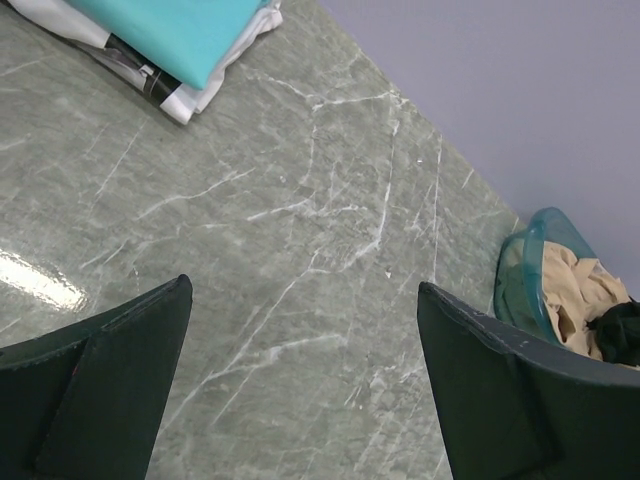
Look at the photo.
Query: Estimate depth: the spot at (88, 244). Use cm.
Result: 29.5 centimetres
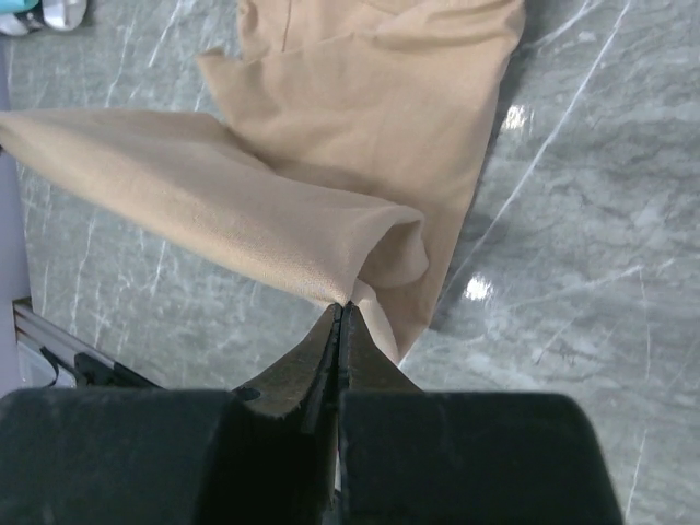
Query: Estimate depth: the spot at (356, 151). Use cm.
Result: 31.0 centimetres
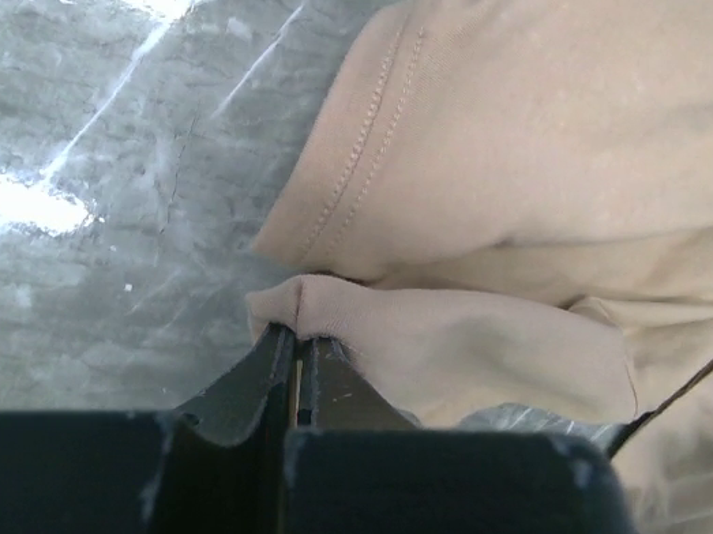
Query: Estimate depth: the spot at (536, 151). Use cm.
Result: 20.2 centimetres
